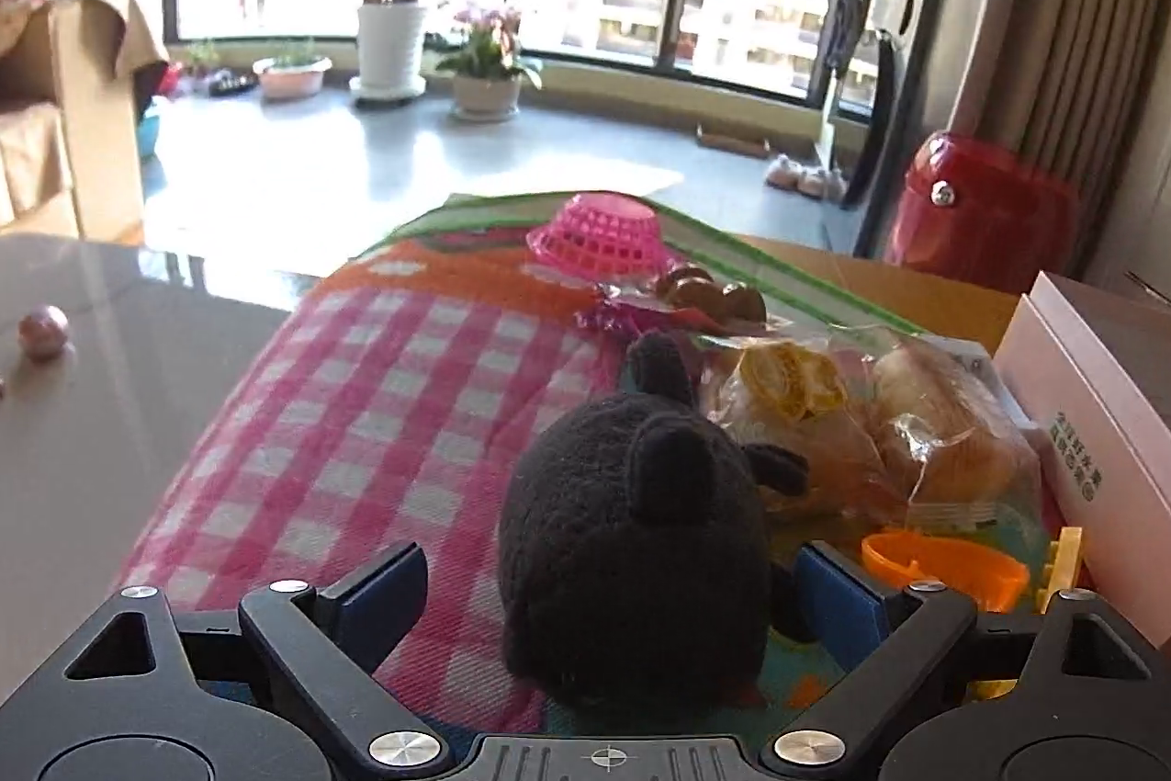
Right or left: which way would the small pink ball need to move to be horizontally centred in the frame?
right

Is the pink basket at (602,234) too wide to fit between gripper fingers opened all the way to 4cm?
Yes

Looking at the small pink ball, would the dark plush toy have to come closer to the camera or go farther from it to end up there?
farther

Starting at the small pink ball in the picture, would you move down or up to reach the dark plush toy?
down

To get to the pink basket at (602,234), must the small pink ball move right or left in the picture?
right

